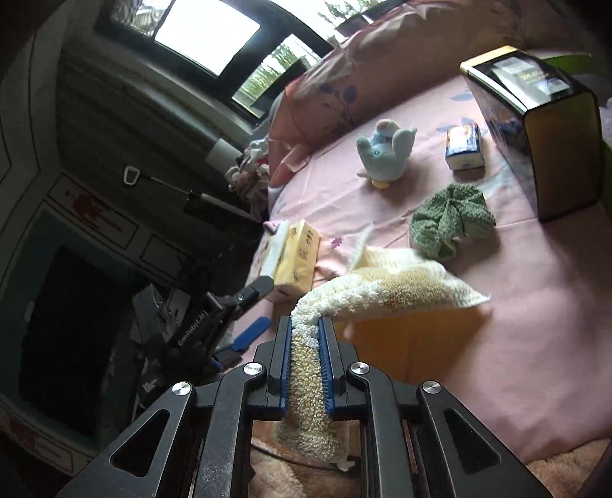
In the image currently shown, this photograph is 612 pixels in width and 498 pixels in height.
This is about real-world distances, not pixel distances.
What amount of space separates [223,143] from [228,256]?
1181 mm

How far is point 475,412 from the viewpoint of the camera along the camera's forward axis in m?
0.118

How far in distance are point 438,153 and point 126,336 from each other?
2487 millimetres

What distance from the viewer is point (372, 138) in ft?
1.077

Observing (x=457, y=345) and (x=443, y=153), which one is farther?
(x=443, y=153)

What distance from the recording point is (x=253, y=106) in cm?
125.5

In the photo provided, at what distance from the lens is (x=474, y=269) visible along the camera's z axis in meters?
0.182

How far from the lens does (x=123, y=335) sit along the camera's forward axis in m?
1.663

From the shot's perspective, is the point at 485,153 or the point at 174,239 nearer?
the point at 485,153

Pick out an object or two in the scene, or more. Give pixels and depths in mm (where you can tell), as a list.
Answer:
- pink bed sheet (516, 344)
- small blue-and-white tissue packet (464, 147): 220 mm
- small grey-blue plush toy (386, 153): 300 mm
- cream-and-tan towel (386, 287)
- long pink pillow (382, 69): 416 mm
- crumpled green cloth (451, 220): 188 mm

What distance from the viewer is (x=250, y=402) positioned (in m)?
0.065

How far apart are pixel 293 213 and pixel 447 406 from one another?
51.1 cm

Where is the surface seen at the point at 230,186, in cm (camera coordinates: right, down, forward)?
(-27.5, -28.2, 82.0)

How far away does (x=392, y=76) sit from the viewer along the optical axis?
1.370ft

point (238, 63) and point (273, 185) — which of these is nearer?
point (273, 185)

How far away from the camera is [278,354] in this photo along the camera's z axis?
9.0cm

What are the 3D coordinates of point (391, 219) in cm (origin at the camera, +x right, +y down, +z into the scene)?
(11.9, -5.9, 30.6)

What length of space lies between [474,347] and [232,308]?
206 millimetres
